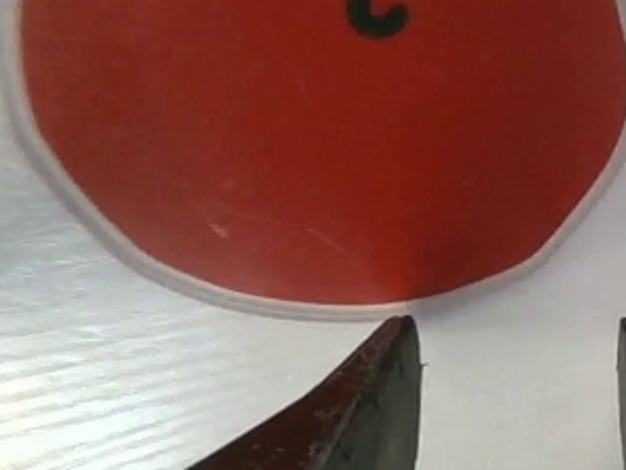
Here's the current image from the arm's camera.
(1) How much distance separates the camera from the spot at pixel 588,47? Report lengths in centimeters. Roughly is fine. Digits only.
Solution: 13
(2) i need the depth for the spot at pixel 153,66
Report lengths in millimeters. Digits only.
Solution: 129
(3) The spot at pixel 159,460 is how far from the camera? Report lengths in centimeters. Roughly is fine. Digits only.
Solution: 17
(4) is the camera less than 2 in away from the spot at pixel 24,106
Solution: no
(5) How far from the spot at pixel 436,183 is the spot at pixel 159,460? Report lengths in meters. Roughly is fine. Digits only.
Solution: 0.07
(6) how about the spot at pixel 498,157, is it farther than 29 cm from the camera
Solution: no
